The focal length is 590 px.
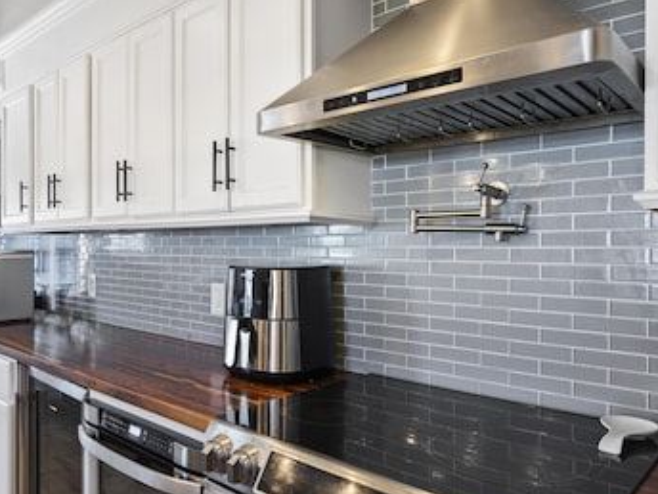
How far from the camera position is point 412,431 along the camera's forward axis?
1363 millimetres

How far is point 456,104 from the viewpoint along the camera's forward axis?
1.39 m

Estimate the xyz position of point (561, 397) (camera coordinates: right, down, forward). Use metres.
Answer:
(0.58, 0.38, 1.56)

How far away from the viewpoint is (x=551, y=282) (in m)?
1.57

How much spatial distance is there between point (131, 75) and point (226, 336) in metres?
1.14

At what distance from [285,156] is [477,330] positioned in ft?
2.42

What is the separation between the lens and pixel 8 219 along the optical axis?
311 centimetres

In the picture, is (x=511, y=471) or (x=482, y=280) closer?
(x=511, y=471)

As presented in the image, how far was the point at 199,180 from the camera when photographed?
1.96 m

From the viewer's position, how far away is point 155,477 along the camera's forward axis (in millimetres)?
1518

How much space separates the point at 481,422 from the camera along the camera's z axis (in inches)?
57.4

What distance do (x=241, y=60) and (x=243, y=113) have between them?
168 mm

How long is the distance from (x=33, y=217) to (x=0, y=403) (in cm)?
101

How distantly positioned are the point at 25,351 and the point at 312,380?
1.17 m

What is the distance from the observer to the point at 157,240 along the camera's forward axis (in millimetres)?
2667

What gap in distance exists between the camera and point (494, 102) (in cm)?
138

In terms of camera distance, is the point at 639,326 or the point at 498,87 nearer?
the point at 498,87

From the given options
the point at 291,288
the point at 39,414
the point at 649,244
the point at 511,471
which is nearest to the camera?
the point at 511,471

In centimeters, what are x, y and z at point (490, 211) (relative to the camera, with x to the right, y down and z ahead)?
(43, -10, 166)

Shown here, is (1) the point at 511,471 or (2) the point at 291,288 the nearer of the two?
(1) the point at 511,471

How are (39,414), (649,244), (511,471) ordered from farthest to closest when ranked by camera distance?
(39,414) > (649,244) > (511,471)

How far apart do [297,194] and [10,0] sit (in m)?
1.91

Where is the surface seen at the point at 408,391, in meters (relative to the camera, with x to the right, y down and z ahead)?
(0.22, 0.41, 1.72)
